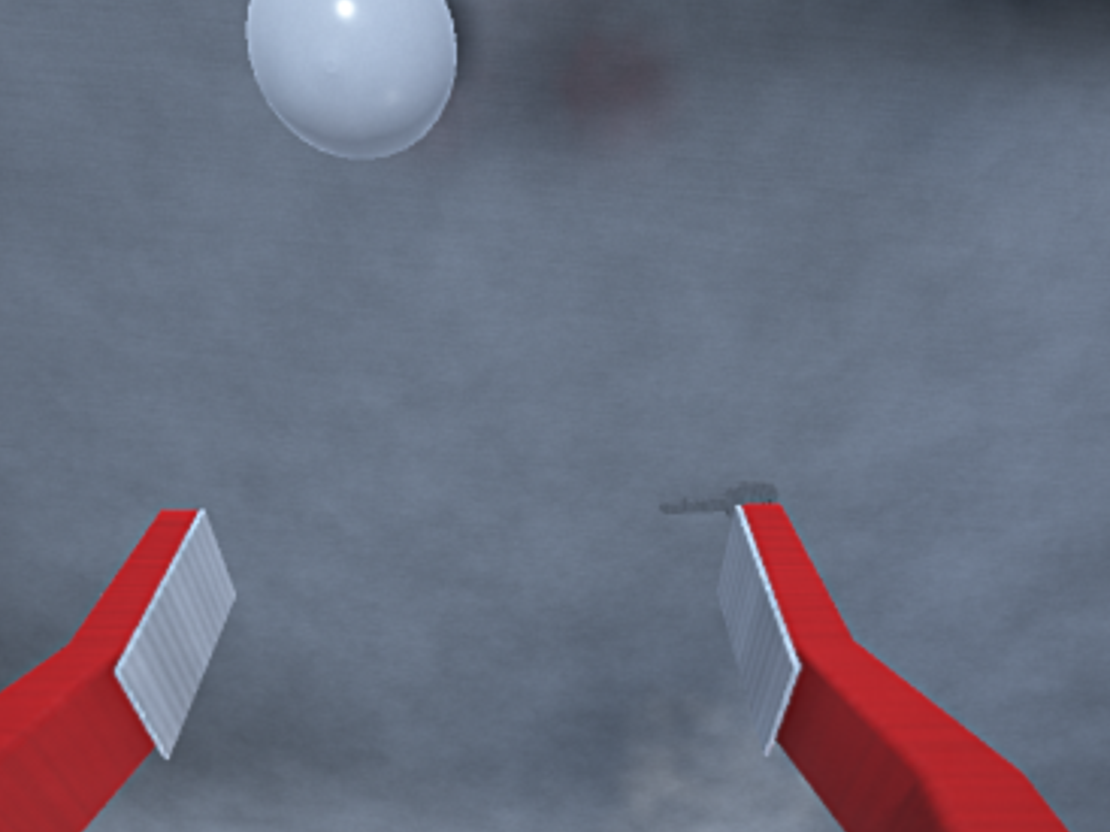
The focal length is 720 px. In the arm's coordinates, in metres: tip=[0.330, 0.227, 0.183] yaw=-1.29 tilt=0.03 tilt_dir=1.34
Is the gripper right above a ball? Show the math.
Ball: at (352, 40)
Going straight down, the gripper lands at: (508, 234)
Gap right in the picture: about -0.034 m
Gap up in the picture: about 0.068 m
Picture right, in the arm's axes = (cos(yaw), sin(yaw)) = (cos(-1.29), sin(-1.29)) = (0.277, -0.961)
Picture up, in the arm's axes = (-sin(yaw), cos(yaw)) = (0.961, 0.277)
Move = gap right * picture right + gap up * picture up = -0.034 * (0.277, -0.961) + 0.068 * (0.961, 0.277) = (0.056, 0.052) m
Goal = tip + move = (0.330, 0.227) + (0.056, 0.052) = (0.386, 0.279) m
Length of the move = sqrt(0.056^2 + 0.052^2) = 0.076 m
Lined up (within 0.02 m)? 0.076 >= 0.02, so no
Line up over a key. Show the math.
Key: at (727, 500)
Going straight down, the gripper lands at: (508, 234)
Gap right in the picture: about 0.097 m
Gap up in the picture: about -0.123 m
Picture right, in the arm's axes = (cos(yaw), sin(yaw)) = (cos(-1.29), sin(-1.29)) = (0.277, -0.961)
Picture up, in the arm's axes = (-sin(yaw), cos(yaw)) = (0.961, 0.277)
Move = gap right * picture right + gap up * picture up = 0.097 * (0.277, -0.961) + (-0.123) * (0.961, 0.277) = (-0.091, -0.127) m
Goal = tip + move = (0.330, 0.227) + (-0.091, -0.127) = (0.239, 0.100) m
Length of the move = sqrt((-0.091)^2 + (-0.127)^2) = 0.156 m
Already lined up (within 0.02 m)? 0.156 >= 0.02, so no
